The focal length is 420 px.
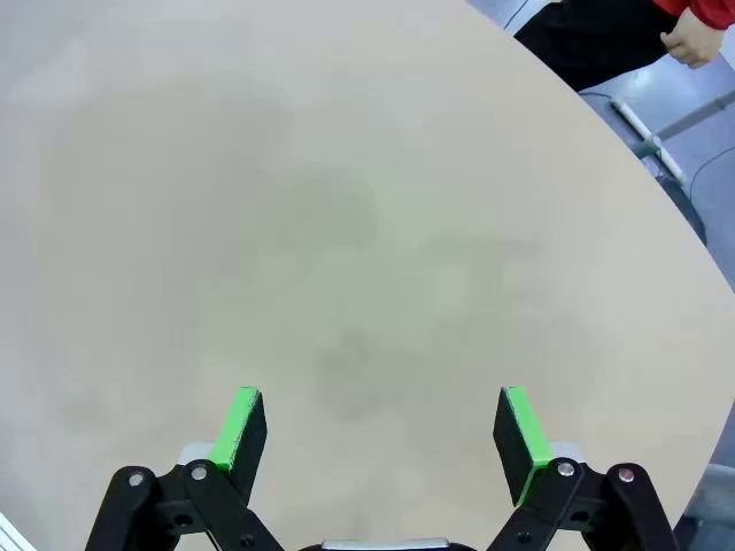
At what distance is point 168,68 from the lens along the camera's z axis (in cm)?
25.7

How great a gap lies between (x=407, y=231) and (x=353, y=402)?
117mm

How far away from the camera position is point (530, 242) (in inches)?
11.40

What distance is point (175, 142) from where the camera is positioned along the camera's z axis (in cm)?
25.3

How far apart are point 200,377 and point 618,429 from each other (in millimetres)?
323

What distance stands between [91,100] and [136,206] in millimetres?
105

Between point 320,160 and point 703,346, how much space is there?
0.398 meters

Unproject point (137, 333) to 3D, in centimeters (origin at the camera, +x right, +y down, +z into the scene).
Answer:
(-14.9, 3.0, 23.7)

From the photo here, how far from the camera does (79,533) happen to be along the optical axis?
8.27 inches

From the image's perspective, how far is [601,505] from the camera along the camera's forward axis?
92mm

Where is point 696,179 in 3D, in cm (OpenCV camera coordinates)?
(156.0, -50.7, 149.5)

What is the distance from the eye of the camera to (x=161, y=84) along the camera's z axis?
255 millimetres

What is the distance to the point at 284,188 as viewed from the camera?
0.863ft

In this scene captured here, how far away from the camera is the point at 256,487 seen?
0.240 metres

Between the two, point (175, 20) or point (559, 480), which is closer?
point (559, 480)

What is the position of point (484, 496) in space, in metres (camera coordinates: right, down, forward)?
(0.082, 0.151, 0.264)

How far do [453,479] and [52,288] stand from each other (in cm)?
30.8

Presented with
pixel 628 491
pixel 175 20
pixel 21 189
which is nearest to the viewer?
pixel 628 491

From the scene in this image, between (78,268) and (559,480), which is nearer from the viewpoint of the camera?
(559,480)

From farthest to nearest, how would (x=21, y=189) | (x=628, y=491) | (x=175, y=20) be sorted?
1. (x=175, y=20)
2. (x=21, y=189)
3. (x=628, y=491)

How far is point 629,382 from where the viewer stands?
11.61 inches

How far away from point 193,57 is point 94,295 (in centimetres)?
18.7

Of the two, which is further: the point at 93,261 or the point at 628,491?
the point at 93,261
